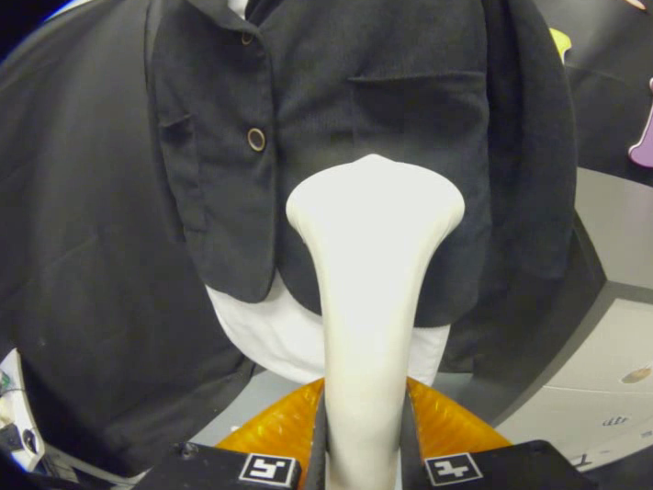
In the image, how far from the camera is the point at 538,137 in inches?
6.34

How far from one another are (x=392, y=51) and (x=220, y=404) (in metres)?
1.185

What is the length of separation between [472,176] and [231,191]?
21.0 cm

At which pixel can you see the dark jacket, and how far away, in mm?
(360, 65), 169 mm

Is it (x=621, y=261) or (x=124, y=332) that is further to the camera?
(x=124, y=332)

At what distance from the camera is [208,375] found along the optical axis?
966 millimetres

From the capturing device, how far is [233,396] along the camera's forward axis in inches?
36.32

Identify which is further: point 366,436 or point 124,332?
point 124,332

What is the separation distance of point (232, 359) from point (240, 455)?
3.769 ft

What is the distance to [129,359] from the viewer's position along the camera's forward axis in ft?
2.248

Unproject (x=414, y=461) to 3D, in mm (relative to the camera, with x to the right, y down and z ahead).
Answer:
(23, 72, 60)

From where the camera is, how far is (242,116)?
8.92 inches

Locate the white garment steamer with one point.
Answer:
[370, 295]

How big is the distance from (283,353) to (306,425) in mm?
291

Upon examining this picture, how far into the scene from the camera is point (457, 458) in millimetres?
54

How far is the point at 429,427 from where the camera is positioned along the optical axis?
8.2 cm

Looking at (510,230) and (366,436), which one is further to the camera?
(510,230)

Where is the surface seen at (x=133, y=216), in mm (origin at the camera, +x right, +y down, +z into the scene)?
(-551, -100, 701)

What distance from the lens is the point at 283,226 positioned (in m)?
0.267
